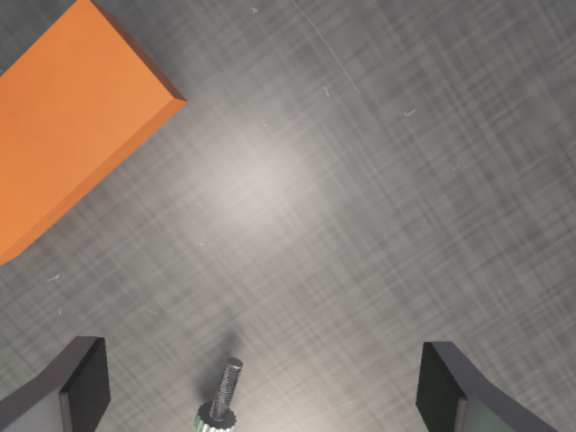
What's the range from the camera to pixel (119, 22)?
approx. 22.0 cm

Pixel (322, 198) nearer to the lens than the block near (37, 139)? Return a boolean.
false

Give me the depth of the bolt near (218, 413).
approx. 25.2 cm

distance from pixel (457, 314) to the block near (37, 139)?
approx. 24.2 cm

